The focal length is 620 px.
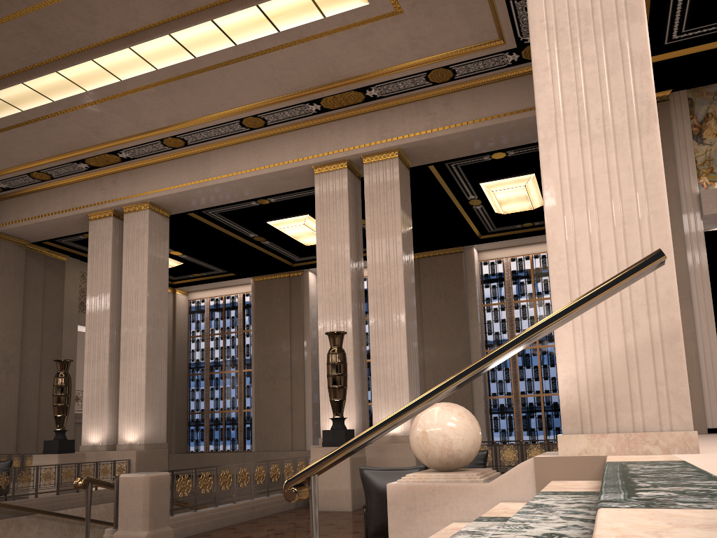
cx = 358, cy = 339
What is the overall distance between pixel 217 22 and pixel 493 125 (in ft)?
15.7

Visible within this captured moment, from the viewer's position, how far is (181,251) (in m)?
17.3

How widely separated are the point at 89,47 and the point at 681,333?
1008 centimetres

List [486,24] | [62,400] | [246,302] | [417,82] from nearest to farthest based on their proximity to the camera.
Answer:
[486,24], [417,82], [62,400], [246,302]

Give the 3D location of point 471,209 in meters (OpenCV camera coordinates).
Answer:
(2.78, -3.21, 15.15)

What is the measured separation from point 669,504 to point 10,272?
1706cm

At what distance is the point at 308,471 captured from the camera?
3547 mm

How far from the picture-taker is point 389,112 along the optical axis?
11453mm

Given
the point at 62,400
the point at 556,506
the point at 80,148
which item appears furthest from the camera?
the point at 80,148

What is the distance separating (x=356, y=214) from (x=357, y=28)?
3497 millimetres

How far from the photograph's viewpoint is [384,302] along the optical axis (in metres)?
11.2

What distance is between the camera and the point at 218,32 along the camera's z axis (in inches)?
374

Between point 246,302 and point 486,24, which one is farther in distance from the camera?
point 246,302

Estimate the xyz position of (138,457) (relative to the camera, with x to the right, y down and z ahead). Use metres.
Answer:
(-4.48, 2.39, 12.60)

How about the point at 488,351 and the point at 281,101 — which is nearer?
the point at 281,101

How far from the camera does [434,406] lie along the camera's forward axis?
4275 millimetres

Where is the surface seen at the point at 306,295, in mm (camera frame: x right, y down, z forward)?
(-1653, -1412, 19551)

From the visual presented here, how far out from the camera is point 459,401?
1720 cm

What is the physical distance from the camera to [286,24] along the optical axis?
9352 millimetres

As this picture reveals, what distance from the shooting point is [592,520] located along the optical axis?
2.05 metres

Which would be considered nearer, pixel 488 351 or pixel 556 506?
pixel 556 506

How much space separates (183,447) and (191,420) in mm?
953

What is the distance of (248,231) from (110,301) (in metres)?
4.15
